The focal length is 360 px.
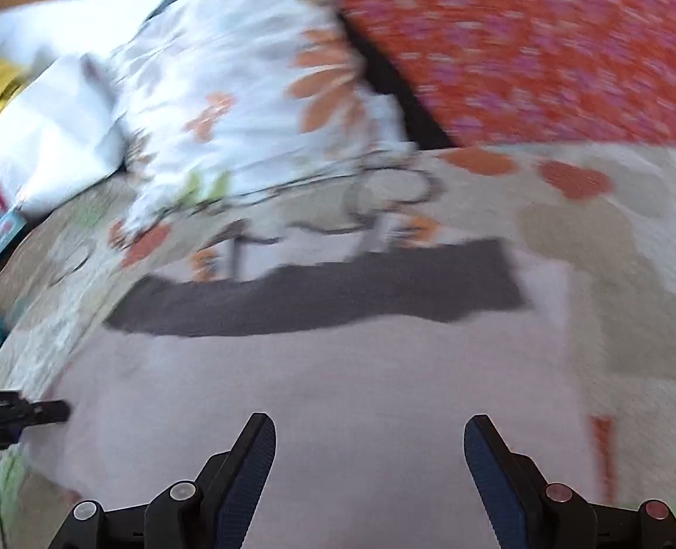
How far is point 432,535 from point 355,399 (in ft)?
0.278

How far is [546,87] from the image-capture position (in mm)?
380

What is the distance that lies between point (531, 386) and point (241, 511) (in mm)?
154

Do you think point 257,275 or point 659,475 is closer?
point 659,475

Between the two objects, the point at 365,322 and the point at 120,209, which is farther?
the point at 120,209

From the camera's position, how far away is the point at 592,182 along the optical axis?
305mm

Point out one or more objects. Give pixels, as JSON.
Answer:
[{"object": "red flowered blanket", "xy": [581, 39]}]

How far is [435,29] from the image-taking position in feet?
1.247

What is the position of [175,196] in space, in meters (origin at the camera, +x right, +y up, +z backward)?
(-0.238, 0.119, -0.485)

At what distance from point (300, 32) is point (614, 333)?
441 mm

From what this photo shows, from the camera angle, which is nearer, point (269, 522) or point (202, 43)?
point (269, 522)

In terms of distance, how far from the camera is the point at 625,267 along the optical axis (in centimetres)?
22.1

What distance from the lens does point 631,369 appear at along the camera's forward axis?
0.164 meters

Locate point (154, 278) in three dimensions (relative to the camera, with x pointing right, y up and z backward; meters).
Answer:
(-0.205, 0.001, -0.365)

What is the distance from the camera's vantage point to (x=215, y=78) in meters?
0.412

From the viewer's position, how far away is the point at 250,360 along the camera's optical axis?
9.04 inches

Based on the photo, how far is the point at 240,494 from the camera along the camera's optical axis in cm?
7.8

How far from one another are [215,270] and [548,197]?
338 millimetres
